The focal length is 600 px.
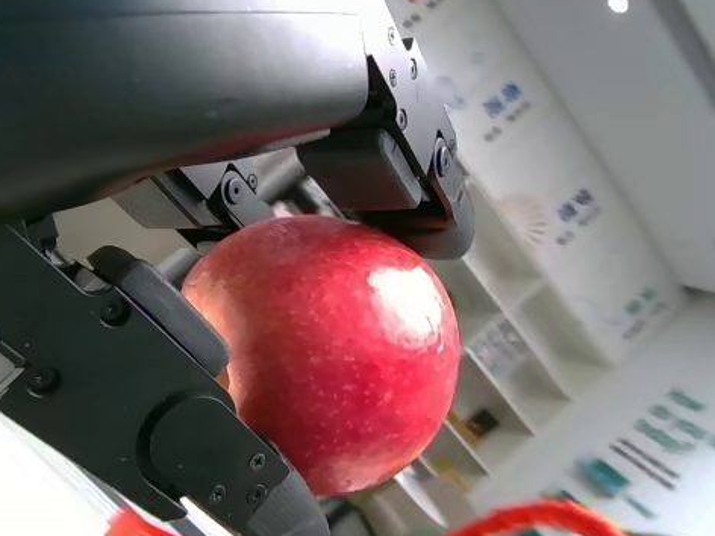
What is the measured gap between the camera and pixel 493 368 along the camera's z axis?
398.8 cm

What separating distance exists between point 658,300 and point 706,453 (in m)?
1.151

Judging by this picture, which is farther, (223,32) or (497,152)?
(497,152)

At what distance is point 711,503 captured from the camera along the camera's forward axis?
2734 mm

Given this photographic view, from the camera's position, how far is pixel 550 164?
11.898ft

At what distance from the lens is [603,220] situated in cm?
371.0

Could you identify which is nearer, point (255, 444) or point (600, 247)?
point (255, 444)

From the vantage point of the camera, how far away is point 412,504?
121.16 inches

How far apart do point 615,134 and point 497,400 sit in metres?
1.856

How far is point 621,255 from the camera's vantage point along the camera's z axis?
3.753 m

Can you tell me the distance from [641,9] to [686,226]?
1.353 m

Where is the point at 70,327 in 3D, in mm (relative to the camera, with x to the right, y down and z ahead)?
(-39, 8, 82)

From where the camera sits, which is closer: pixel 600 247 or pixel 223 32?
pixel 223 32

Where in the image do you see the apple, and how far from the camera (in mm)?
(332, 349), 121 mm

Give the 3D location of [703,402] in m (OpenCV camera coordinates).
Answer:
(1.854, 0.719, 3.171)

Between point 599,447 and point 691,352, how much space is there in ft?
2.576

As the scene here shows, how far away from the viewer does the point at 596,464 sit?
11.015 ft

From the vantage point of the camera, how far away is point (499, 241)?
3874 millimetres
